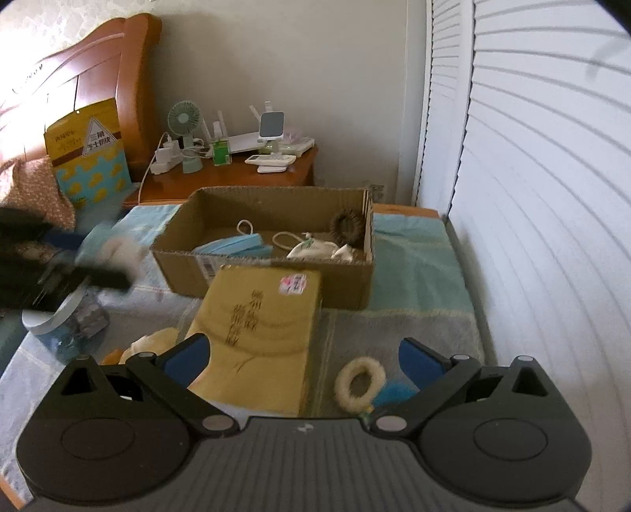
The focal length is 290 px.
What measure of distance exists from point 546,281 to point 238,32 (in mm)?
1003

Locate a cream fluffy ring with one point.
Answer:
[360,384]

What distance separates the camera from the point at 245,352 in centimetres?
19.1

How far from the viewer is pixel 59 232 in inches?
6.21

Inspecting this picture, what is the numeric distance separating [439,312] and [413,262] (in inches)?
3.17

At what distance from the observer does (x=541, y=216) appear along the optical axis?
18.1 cm

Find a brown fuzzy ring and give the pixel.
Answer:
(349,227)

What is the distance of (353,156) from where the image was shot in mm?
923

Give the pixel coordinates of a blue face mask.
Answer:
(237, 244)

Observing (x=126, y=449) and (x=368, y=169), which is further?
(x=368, y=169)

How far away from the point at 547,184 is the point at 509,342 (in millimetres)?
145

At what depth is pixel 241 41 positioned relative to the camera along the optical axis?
2.313ft

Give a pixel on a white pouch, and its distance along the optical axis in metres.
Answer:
[316,248], 0.306 metres

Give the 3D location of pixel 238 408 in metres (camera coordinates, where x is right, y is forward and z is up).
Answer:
(-0.041, 0.162, -0.084)

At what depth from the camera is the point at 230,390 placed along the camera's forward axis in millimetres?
171

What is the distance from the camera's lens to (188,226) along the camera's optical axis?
13.63 inches

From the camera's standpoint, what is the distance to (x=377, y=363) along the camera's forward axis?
0.223 metres

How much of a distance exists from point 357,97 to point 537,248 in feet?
2.607

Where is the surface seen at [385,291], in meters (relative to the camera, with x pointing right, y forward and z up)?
(0.085, 0.304, -0.022)

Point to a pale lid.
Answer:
(39, 321)

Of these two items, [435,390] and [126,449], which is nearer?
[126,449]

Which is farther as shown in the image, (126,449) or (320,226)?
(320,226)

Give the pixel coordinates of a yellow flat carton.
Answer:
(260,327)
